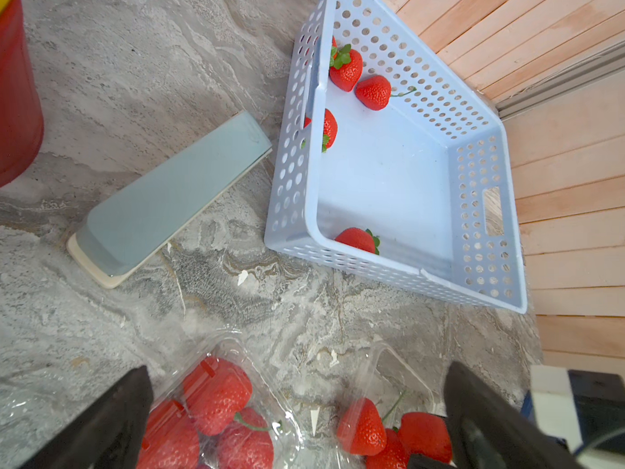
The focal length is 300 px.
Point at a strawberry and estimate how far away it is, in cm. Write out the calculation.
Position in the image: (218, 389)
Edge pixels: (192, 371), (234, 414)
Apparent size = √((234 − 192)² + (414 − 371)²) = 60 px
True size ≈ 3.7 cm
Distance from the camera = focal length × true size ÷ apparent size = 300 × 3.7 ÷ 60 = 18.5 cm
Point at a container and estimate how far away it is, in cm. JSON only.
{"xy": [412, 178], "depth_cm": 41.5}
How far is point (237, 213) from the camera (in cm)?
25.6
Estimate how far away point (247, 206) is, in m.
0.262
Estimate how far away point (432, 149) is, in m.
0.460
